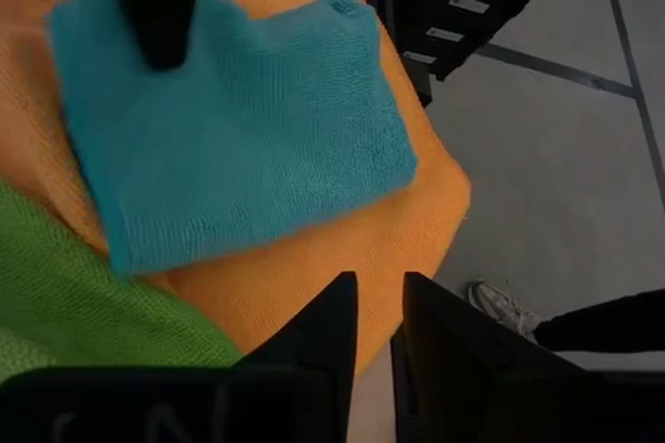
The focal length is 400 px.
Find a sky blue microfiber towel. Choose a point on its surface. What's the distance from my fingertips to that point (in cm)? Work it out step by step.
Where the fingertips would meet: at (387, 295), depth: about 11.0 cm
Sky blue microfiber towel: at (237, 147), depth: about 17.8 cm
Ahead = object depth - fingertip depth = 17.8 - 11.0 = 6.8 cm
Right of the fingertips: about -6.1 cm
Down from the fingertips: about -5.4 cm
Distance = sqrt(ahead^2 + right^2 + down^2) = sqrt(6.8^2 + (-6.1)^2 + (-5.4)^2) = 10.6 cm
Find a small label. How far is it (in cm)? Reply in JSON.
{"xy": [439, 32], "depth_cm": 45.4}
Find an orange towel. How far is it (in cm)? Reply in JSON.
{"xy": [250, 288], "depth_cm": 19.2}
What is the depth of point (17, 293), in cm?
14.8
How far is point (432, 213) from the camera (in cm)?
23.4
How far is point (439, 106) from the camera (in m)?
1.372
